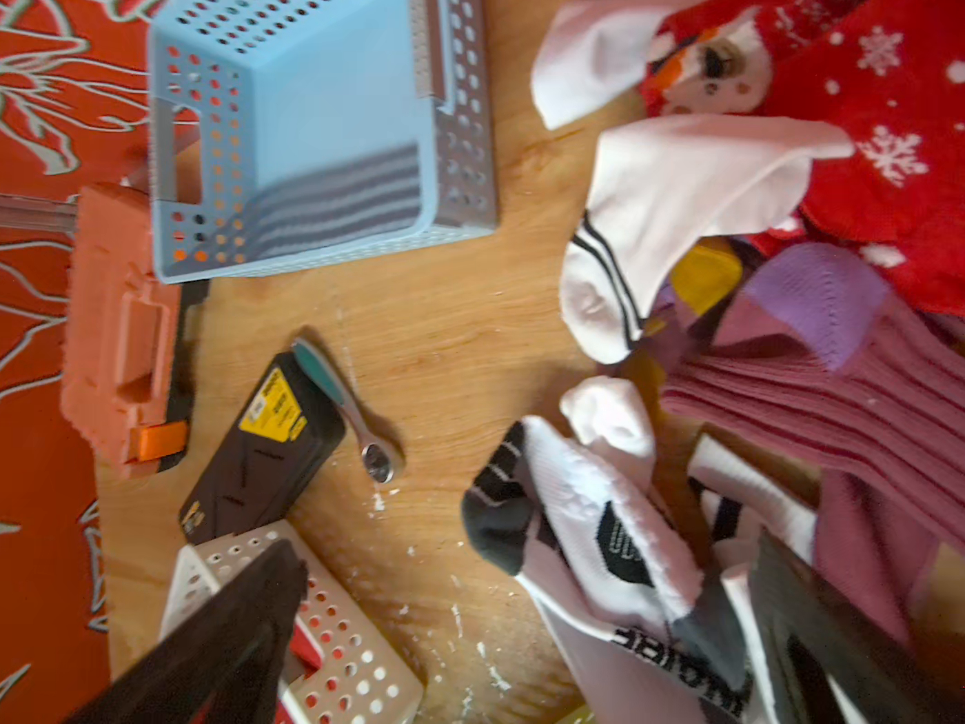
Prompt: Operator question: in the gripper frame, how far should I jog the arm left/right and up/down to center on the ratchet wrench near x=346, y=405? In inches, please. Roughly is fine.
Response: 6 inches to the left / 6 inches down

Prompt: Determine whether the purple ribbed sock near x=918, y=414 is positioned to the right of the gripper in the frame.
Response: Yes

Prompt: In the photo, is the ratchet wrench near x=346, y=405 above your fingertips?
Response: Yes

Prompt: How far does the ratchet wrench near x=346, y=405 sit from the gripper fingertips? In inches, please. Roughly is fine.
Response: 13 inches

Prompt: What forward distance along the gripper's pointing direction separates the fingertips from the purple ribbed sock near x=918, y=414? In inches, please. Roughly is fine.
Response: 3 inches

